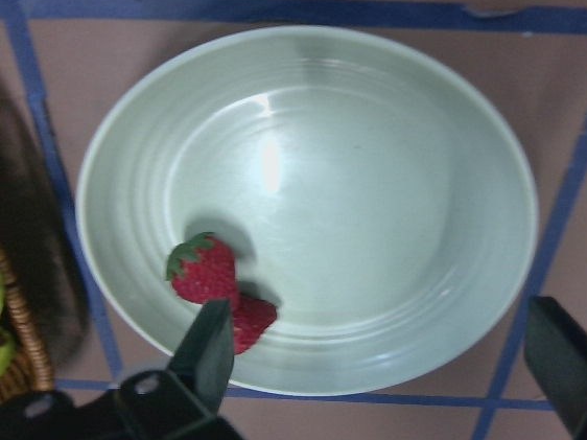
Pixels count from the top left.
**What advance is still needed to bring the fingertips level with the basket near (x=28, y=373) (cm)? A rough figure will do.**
Roughly 8 cm.

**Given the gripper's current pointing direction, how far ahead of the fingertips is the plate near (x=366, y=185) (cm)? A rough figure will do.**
7 cm along the approach axis.

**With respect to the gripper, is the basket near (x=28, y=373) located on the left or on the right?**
Easy: left.

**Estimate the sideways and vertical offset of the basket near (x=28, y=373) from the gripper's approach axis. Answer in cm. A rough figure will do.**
The gripper should go 18 cm left and 8 cm down.

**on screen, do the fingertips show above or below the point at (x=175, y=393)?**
In the camera image, the fingertips are above the point at (x=175, y=393).

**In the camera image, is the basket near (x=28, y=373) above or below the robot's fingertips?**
The basket near (x=28, y=373) appears below the robot's fingertips in the camera image.

